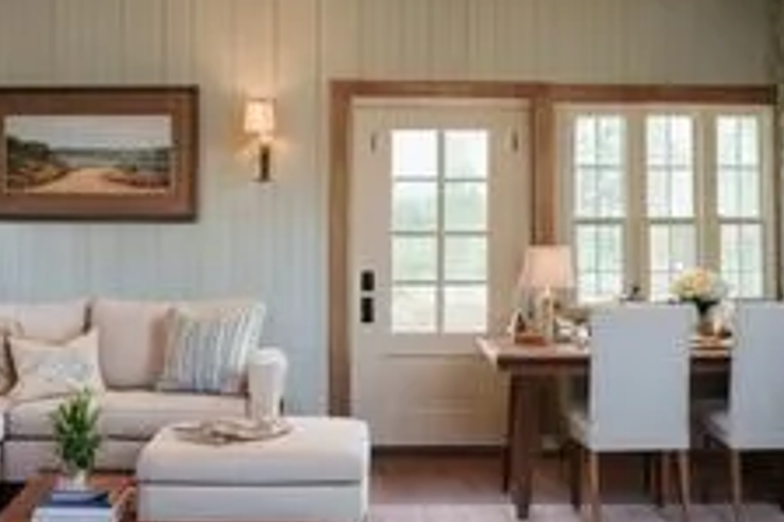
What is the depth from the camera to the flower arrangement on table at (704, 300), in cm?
662.5
